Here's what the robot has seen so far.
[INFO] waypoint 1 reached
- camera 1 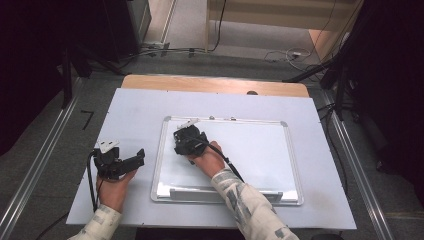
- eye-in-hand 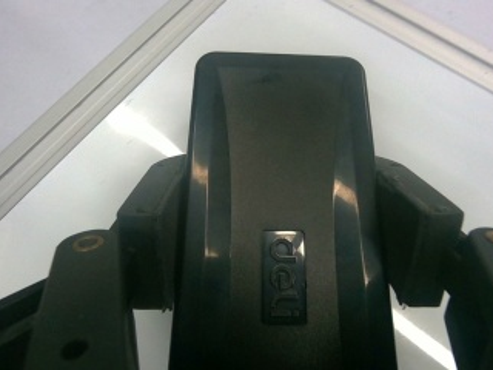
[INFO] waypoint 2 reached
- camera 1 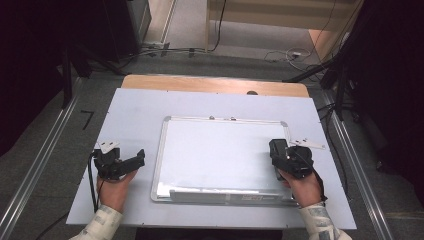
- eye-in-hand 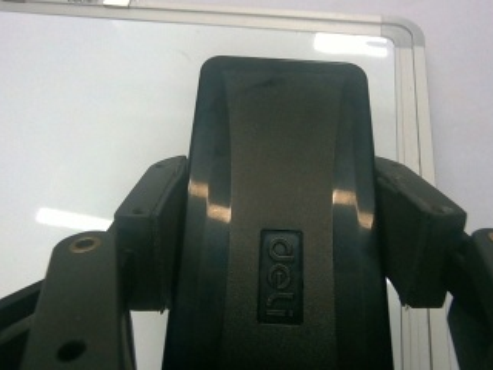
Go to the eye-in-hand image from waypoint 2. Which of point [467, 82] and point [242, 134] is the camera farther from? point [467, 82]
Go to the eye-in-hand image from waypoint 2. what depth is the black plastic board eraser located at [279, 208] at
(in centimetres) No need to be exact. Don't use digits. eight centimetres
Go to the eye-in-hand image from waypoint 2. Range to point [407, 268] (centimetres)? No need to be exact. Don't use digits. seven centimetres
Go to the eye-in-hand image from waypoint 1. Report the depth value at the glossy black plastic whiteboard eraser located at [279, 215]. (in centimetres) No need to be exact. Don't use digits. eight centimetres
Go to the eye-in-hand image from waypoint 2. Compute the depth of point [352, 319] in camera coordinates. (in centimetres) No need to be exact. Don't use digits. seven centimetres
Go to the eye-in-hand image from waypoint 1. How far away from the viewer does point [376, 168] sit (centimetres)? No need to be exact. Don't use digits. eight centimetres
